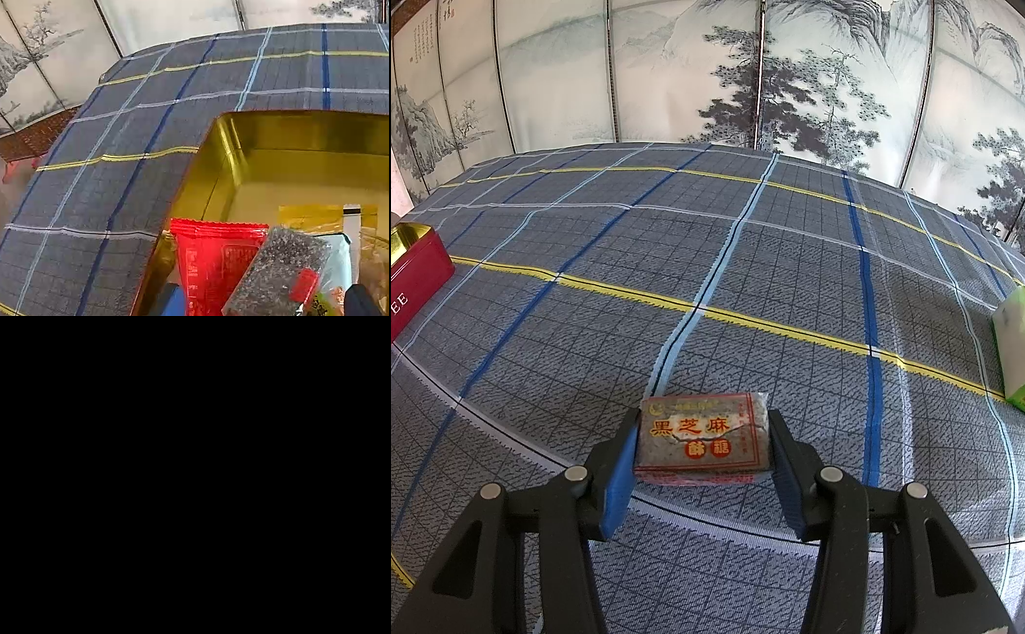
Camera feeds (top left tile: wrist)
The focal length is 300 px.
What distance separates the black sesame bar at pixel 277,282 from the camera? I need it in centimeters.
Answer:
About 13.0 centimeters.
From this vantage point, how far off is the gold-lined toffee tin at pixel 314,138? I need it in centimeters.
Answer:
Maybe 25.6 centimeters.
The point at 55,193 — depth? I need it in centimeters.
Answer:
The camera is 38.2 centimeters from the point at 55,193.
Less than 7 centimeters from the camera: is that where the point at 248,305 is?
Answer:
no
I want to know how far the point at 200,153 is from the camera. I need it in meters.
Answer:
0.247 meters.
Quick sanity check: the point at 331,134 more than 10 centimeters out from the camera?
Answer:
yes
